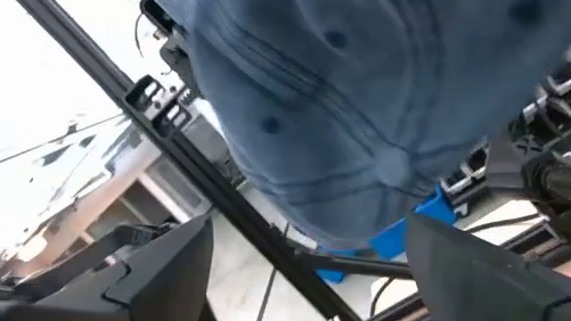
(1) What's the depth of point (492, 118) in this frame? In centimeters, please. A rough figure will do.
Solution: 13 cm.
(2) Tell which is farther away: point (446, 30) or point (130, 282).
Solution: Point (446, 30).
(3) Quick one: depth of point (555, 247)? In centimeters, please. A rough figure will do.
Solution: 53 cm.
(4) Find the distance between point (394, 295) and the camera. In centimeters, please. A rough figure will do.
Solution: 70 cm.
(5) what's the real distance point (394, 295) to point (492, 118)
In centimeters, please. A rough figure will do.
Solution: 64 cm.
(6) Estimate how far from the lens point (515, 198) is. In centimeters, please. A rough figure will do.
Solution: 53 cm.
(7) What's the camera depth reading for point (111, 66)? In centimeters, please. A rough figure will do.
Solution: 53 cm.
